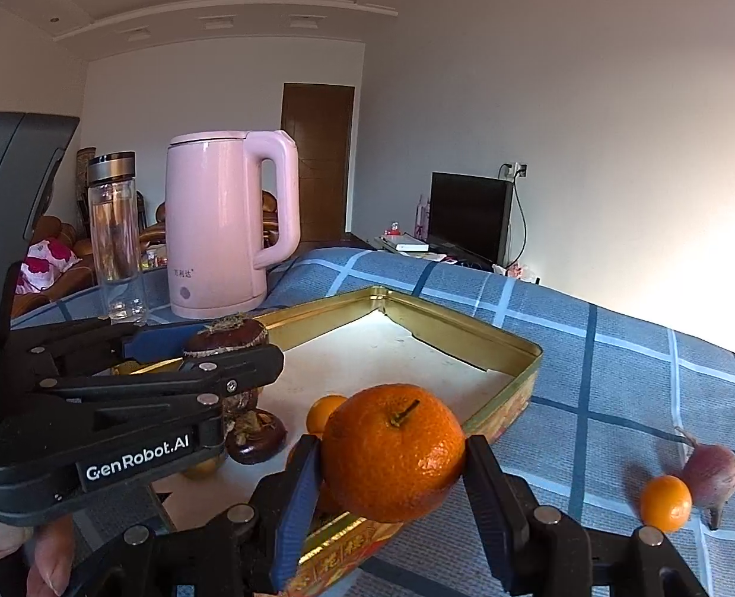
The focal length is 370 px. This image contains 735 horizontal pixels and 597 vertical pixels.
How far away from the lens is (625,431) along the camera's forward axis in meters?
0.235

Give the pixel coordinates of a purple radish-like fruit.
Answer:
(709,475)

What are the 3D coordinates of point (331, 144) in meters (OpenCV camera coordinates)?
(-0.465, -1.934, 4.256)

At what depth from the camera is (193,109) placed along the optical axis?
3.494 metres

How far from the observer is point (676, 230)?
0.931m

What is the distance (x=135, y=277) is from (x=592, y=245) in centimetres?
156.3

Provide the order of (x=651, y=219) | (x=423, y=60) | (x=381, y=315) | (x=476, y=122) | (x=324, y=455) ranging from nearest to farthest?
1. (x=324, y=455)
2. (x=381, y=315)
3. (x=651, y=219)
4. (x=476, y=122)
5. (x=423, y=60)

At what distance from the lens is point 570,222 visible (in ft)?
4.710

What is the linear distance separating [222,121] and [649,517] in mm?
4609

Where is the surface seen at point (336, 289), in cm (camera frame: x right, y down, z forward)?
(-3.9, -1.2, 46.6)

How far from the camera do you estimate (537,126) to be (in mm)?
1569

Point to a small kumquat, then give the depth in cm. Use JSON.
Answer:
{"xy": [665, 501], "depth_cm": 13.7}

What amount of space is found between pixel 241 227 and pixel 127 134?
4.315 metres

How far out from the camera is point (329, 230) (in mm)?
4605

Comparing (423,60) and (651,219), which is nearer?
(651,219)

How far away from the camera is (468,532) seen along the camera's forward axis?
0.163 m

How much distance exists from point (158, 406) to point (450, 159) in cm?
257.4

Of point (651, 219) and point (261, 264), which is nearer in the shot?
point (261, 264)

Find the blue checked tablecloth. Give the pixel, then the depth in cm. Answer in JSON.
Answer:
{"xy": [653, 368], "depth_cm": 28.5}

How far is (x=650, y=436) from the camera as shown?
0.738ft
